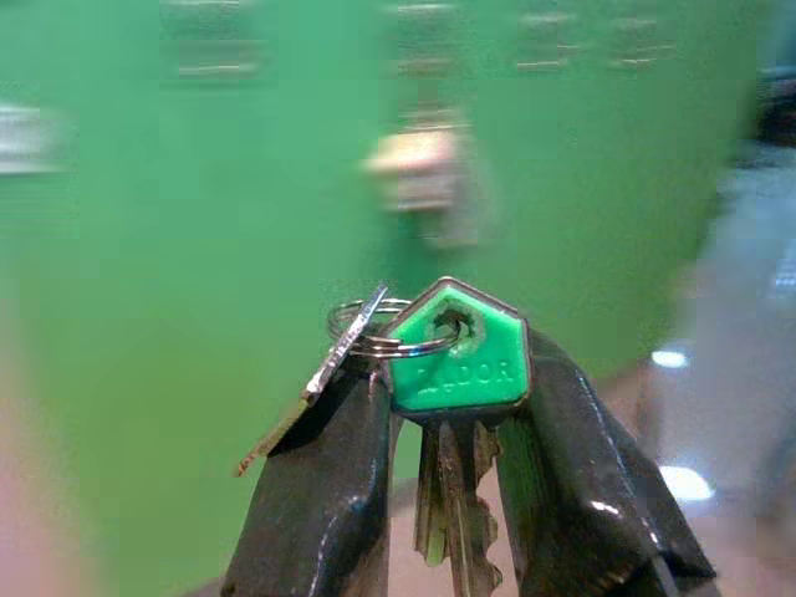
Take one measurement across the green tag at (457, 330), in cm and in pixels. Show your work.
Physical size ≈ 2.0 cm
Opposite edges: (453, 279), (463, 407)
Size in the image = √((463 - 453)² + (407 - 279)²) = 128 px
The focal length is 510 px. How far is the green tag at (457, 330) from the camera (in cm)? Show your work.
Distance = focal length × physical size / size in the image = 510 × 2.0 / 128 = 8.0 cm
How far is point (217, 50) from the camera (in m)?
0.200
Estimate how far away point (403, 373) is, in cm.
7.9
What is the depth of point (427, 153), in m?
0.248
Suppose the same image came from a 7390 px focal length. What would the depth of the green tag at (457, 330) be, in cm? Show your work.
Distance = focal length × physical size / size in the image = 7390 × 2.0 / 128 = 115.5 cm
